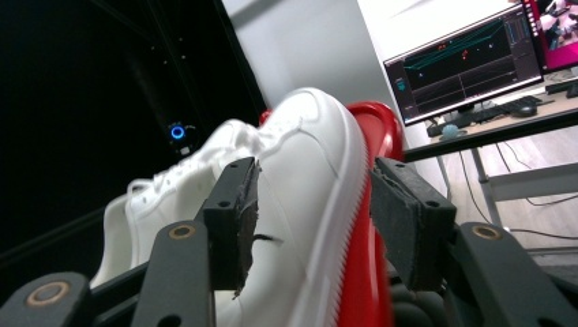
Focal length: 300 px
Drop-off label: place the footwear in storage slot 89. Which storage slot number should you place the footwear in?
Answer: Slot 89
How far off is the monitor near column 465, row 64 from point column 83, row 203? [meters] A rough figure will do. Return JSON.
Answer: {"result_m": 1.7}
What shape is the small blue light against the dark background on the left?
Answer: The blue light is shaped like a ring.
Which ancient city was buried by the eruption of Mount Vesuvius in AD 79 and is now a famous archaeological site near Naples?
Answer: The city was Pompeii.
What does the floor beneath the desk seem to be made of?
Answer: Wood or wood-look planks
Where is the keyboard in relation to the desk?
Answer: The keyboard is on top of the desk.
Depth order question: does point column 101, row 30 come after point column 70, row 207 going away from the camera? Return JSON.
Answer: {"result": true}
